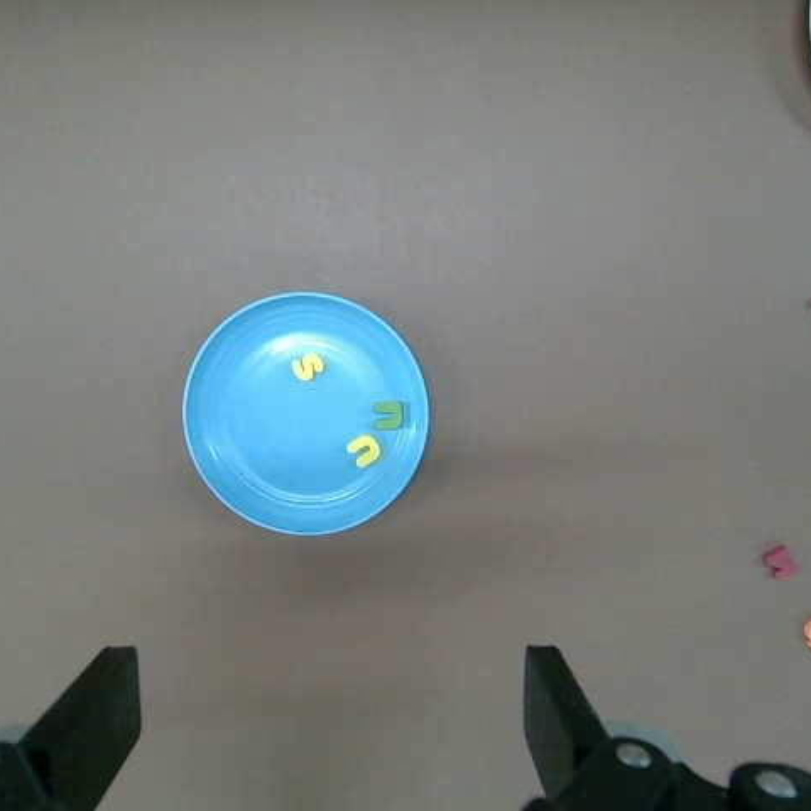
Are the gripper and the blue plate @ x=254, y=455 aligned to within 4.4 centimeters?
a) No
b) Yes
a
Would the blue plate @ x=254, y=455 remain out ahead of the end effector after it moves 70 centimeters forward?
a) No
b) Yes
a
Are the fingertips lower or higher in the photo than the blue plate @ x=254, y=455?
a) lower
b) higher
a
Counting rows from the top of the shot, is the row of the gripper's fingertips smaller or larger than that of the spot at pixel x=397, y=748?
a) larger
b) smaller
b
